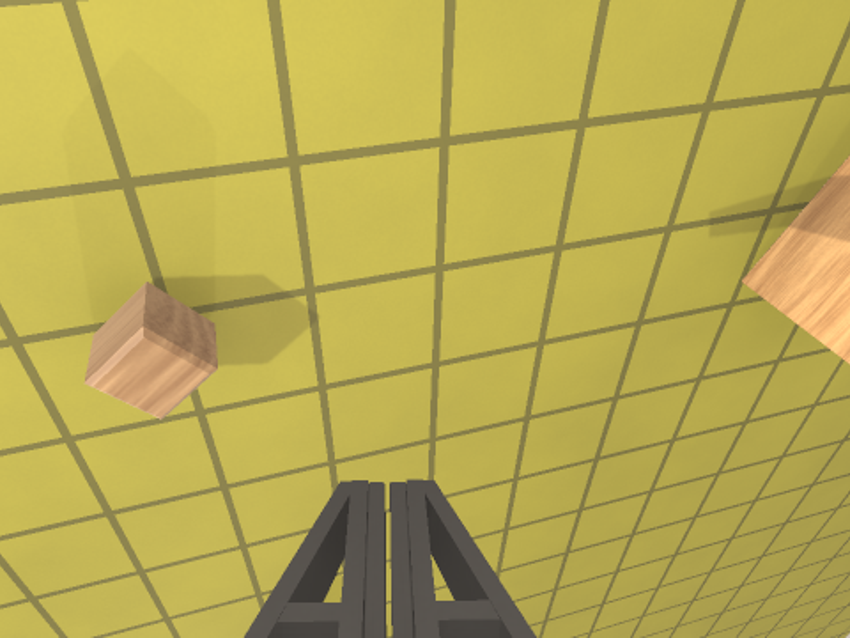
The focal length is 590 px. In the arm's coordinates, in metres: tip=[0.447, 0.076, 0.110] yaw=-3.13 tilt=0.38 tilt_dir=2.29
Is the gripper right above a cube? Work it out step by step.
Cube: at (153, 351)
Spot straight below the gripper: (301, 229)
Error right in the picture ≈ -0.037 m
Error up in the picture ≈ -0.013 m
Picture right, in the arm's axes = (cos(yaw), sin(yaw)) = (cos(-3.13), sin(-3.13)) = (-1.000, -0.012)
Picture up, in the arm's axes = (-sin(yaw), cos(yaw)) = (0.012, -1.000)
Move = error right × picture right + error up × picture up = -0.037 × (-1.000, -0.012) + (-0.013) × (0.012, -1.000) = (0.037, 0.013) m
New position = tip + move = (0.447, 0.076) + (0.037, 0.013) = (0.484, 0.089) m
Distance to move = √(0.037² + 0.013²) = 0.039 m
Lined up (within 0.02 m)? 0.039 ≥ 0.02, so no
